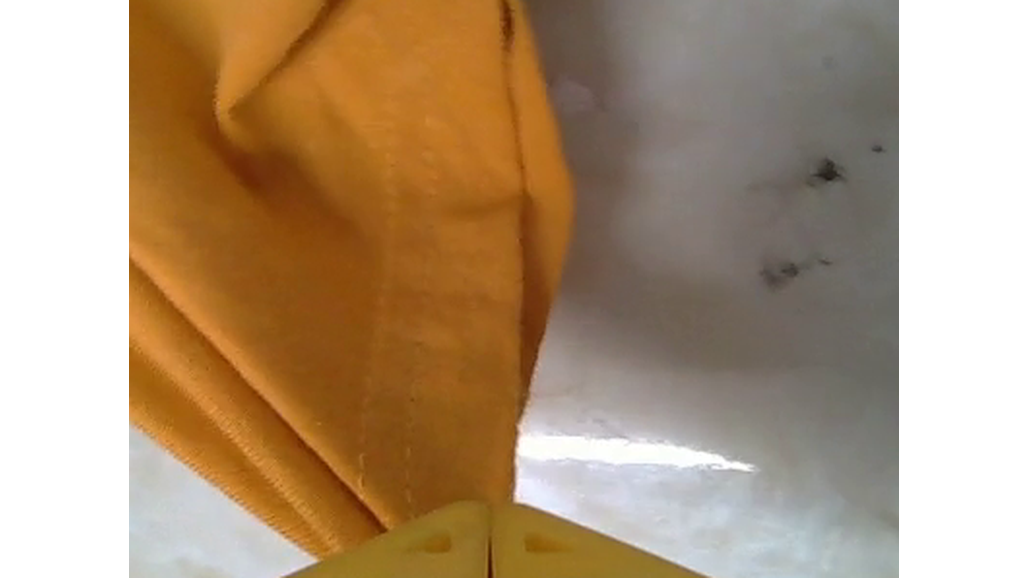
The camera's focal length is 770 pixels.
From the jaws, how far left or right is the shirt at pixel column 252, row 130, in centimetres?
Left by 3.8 cm.
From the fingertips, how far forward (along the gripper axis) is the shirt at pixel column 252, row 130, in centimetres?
5.1 cm.
